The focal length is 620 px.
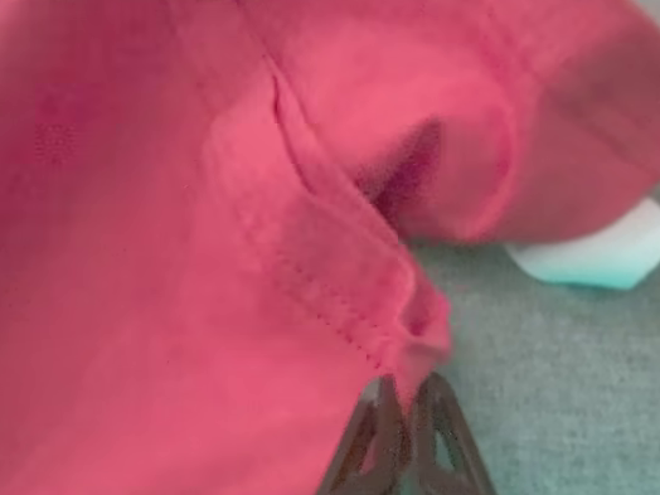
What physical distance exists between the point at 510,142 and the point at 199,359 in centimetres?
6.9

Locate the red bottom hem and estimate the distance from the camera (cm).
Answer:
(411, 325), 10.9 cm

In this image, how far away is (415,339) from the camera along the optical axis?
10.4cm

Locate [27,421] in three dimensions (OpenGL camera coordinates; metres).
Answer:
(-0.057, -0.033, -0.120)

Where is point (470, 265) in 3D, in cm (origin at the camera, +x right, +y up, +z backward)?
(2.9, -0.4, -12.6)

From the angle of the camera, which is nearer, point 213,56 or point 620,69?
point 620,69

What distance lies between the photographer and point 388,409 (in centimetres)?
9.3

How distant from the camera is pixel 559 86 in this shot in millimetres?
101

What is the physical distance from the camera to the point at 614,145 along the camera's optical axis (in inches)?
4.07

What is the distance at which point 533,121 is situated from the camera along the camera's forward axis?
0.339 feet

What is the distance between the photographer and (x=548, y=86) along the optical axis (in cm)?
10.1

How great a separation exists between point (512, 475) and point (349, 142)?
0.223 feet

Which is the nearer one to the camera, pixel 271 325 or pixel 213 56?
pixel 271 325

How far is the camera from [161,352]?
123 millimetres

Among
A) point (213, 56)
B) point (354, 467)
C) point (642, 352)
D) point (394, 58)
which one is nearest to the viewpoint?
point (354, 467)

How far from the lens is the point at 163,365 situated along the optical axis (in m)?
0.121

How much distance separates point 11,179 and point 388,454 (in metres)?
0.095

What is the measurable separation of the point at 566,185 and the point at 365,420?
53 mm
